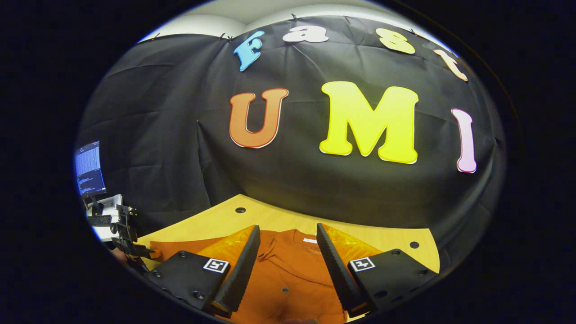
Find the real distance, not the image one, between the spot at (188, 134) and the spot at (393, 159). Answer in a sentence. -> That's roughly 39.5 inches.
Find the real distance, not the image one, between the spot at (327, 196) and the spot at (275, 98). Answer in a sentence. -> That's roughly 20.4 inches.
Find the real distance, not the image one, between the spot at (348, 130) and the spot at (366, 149). Answer in a sentence. -> That's roughly 3.9 inches.
